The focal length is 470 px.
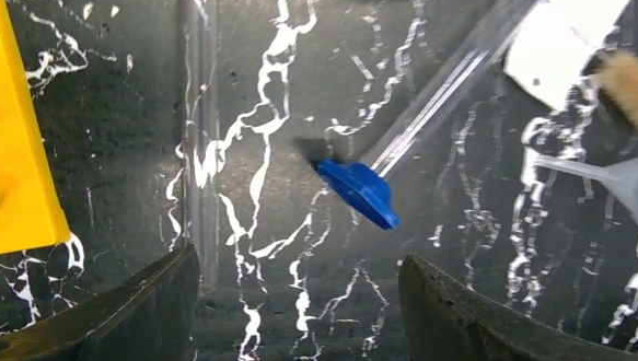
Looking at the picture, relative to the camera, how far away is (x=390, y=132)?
28.9 cm

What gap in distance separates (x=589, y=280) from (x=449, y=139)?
19.8 cm

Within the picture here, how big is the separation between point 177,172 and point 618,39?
0.305m

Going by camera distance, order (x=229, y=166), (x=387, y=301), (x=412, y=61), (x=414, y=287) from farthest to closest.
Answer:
1. (x=387, y=301)
2. (x=412, y=61)
3. (x=229, y=166)
4. (x=414, y=287)

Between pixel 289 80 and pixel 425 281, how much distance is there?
17.0 centimetres

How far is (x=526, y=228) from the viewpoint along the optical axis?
351mm

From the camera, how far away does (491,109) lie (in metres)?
0.311

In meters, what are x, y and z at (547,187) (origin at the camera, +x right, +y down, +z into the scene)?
(0.165, 0.005, 0.346)

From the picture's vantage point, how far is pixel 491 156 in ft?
1.054

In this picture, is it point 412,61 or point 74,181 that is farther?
point 412,61

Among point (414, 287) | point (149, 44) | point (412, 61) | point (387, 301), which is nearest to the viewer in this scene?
point (414, 287)

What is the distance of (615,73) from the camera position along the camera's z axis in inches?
12.66

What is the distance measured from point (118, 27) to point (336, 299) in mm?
204

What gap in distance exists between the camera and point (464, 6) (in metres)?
0.283

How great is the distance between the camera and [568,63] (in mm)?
318

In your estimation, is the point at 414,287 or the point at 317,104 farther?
the point at 317,104

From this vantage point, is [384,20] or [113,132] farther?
[384,20]

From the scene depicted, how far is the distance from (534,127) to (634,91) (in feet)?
0.235

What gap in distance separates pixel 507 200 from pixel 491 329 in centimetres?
27.4

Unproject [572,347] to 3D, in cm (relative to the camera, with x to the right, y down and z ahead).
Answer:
(4.0, 2.6, 7.4)

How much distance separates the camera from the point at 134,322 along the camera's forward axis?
0.298 ft

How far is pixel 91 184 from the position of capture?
238mm

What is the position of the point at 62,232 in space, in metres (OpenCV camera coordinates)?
(-0.130, 0.026, 0.233)
